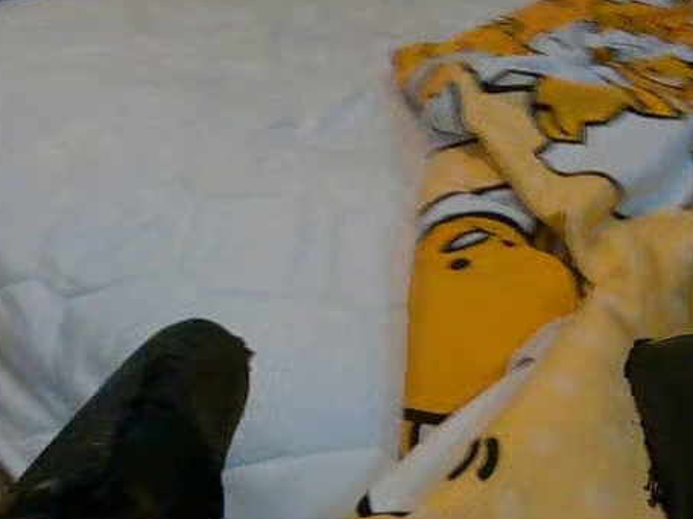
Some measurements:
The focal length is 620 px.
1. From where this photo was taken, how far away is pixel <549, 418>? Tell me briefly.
Approximately 22.1 centimeters.
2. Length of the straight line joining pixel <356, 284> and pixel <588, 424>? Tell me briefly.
The distance is about 19.5 centimeters.
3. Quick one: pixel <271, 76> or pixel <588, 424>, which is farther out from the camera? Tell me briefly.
Pixel <271, 76> is the farther one.
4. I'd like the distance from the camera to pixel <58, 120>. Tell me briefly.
It's 64.5 centimeters away.
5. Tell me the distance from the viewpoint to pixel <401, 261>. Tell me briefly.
The camera is 40.6 centimeters from pixel <401, 261>.
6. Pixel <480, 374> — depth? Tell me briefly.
Estimated at 28.9 centimeters.
